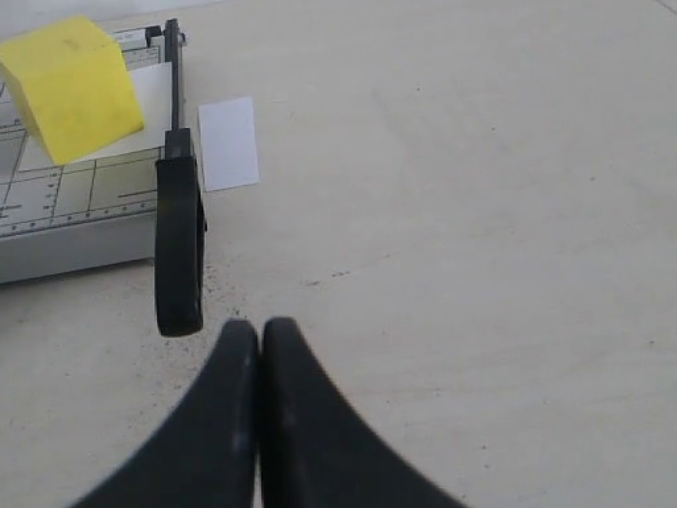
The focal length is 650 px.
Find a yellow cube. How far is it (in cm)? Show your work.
Pixel: (64, 73)
Opposite edges: (46, 27), (97, 148)
Size in the image = sqrt((97 - 46)^2 + (148 - 27)^2) = 131 px
Physical size ≈ 8.1 cm
Distance = focal length * physical size / size in the image = 650 * 8.1 / 131 = 40.2 cm
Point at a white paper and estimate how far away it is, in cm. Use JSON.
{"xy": [228, 139], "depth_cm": 45.8}
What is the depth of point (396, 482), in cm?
6.9
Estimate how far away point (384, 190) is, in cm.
39.4
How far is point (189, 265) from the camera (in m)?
0.257
